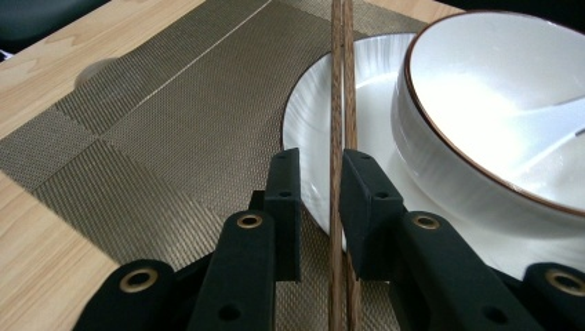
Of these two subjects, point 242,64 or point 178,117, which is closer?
point 178,117

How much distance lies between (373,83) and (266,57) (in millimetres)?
90

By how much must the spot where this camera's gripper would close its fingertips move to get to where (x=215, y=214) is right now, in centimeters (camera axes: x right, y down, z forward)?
(-5.3, 2.0, 5.7)

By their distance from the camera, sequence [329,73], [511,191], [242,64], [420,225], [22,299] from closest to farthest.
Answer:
[420,225] → [511,191] → [22,299] → [329,73] → [242,64]

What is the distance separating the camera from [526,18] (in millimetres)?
152

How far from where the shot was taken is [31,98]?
0.216m

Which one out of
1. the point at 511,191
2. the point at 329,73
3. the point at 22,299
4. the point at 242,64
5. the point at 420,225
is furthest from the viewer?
the point at 242,64

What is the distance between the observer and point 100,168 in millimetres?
186

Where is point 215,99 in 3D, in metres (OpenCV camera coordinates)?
(-0.056, -0.048, 0.218)

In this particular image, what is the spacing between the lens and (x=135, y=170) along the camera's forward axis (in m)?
0.185

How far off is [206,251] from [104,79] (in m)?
0.164

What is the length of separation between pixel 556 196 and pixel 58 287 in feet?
0.832

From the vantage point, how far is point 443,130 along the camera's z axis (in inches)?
6.62

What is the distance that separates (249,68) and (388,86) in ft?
0.352

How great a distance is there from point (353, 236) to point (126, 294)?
0.058 meters

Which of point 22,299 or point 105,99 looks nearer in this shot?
point 22,299

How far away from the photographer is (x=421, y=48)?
144 mm

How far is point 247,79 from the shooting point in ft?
0.754

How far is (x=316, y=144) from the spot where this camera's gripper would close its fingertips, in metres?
0.073

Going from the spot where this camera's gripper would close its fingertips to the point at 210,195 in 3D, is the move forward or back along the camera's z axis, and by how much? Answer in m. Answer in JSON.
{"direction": "forward", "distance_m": 0.064}

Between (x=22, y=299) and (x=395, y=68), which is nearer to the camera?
(x=22, y=299)

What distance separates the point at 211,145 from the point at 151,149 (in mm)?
39

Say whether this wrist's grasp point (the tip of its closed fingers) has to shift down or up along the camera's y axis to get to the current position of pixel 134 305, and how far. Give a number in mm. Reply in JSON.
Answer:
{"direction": "down", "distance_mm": 17}

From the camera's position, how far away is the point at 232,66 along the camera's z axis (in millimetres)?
237

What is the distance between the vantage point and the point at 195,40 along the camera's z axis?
0.254 meters

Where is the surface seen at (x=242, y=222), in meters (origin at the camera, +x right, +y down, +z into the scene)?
(-0.012, 0.014, 0.072)

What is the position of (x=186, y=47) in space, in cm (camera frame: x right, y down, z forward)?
(-8.8, -9.9, 24.9)
